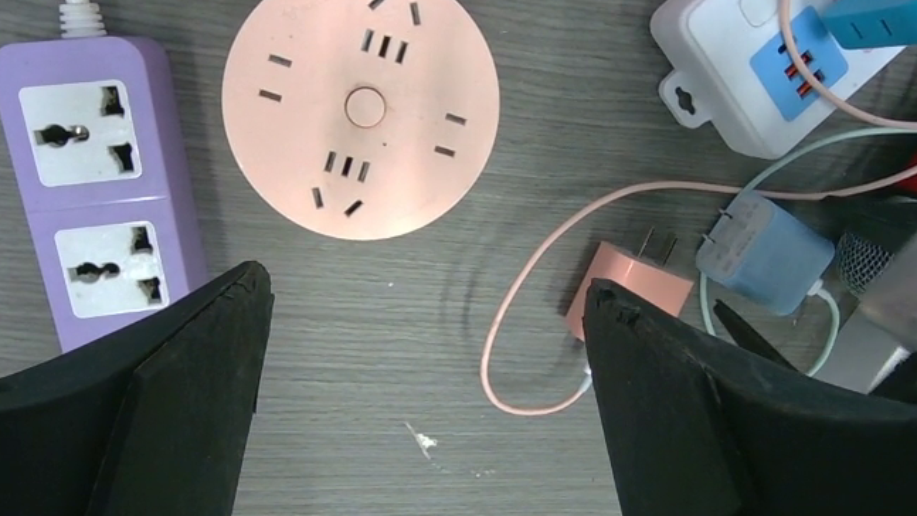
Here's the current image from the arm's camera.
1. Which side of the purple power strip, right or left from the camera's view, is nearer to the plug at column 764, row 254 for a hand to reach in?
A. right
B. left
A. right
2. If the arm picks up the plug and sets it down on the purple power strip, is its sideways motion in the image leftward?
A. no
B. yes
B. yes
